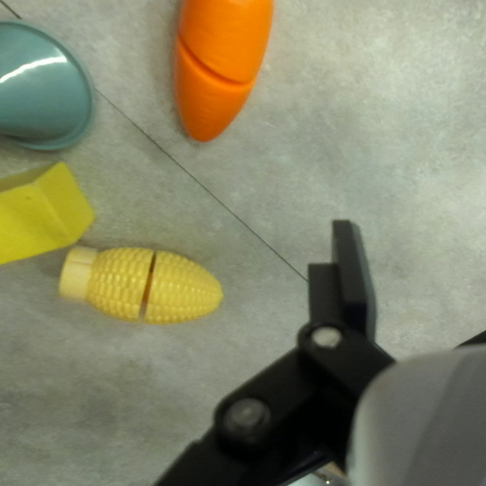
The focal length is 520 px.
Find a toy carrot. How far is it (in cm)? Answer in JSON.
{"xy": [222, 43], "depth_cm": 18.9}
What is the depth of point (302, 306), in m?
0.312
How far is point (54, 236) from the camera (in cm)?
22.5
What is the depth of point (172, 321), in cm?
26.0
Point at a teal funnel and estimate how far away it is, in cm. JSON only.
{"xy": [29, 91], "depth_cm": 19.9}
